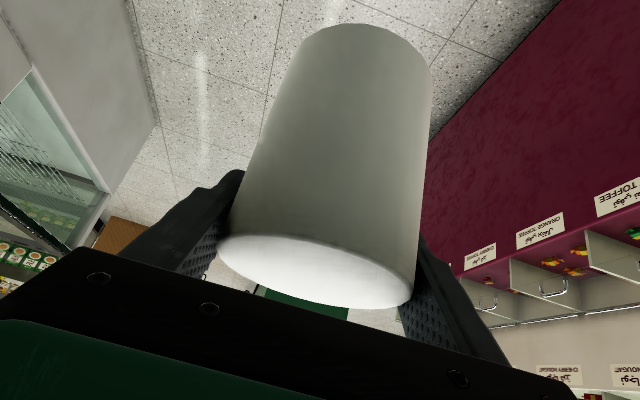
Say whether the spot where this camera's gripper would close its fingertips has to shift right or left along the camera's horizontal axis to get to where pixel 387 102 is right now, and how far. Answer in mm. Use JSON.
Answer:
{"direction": "right", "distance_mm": 27}

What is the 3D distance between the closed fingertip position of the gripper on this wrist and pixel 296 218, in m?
0.075

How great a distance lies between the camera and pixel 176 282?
0.070 m

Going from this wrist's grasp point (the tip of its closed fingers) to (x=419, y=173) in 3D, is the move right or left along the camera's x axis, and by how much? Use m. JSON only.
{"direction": "right", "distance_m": 0.040}

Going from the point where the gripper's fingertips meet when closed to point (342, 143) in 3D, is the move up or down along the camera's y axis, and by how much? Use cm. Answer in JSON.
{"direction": "up", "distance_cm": 2.9}

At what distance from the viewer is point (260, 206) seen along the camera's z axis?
0.386ft

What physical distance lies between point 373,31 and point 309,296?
125 millimetres

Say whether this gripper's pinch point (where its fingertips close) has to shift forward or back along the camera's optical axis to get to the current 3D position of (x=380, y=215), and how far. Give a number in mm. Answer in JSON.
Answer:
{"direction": "back", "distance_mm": 69}

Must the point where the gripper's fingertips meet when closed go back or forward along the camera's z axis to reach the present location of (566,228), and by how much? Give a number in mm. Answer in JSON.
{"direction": "forward", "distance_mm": 519}

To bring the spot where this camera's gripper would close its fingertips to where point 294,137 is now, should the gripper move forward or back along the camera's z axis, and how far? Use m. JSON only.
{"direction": "back", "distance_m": 0.055}

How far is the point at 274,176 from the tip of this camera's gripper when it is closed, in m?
0.067

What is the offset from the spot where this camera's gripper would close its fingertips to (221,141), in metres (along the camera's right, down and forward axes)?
(-0.602, -0.366, 1.949)

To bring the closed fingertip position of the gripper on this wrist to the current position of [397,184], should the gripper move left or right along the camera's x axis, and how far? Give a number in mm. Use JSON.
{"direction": "right", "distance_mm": 28}

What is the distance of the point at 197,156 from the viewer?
235.5cm

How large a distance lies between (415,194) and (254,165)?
0.064m

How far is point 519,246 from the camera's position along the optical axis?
814 millimetres

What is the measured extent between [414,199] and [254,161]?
64mm

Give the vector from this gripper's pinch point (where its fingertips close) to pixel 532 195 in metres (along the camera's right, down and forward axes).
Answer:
(0.504, -0.020, 0.643)

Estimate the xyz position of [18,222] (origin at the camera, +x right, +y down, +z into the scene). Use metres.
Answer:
(-1.080, 0.081, 1.251)

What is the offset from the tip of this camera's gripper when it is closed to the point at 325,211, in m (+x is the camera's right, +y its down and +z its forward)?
(0.002, -0.005, -0.074)
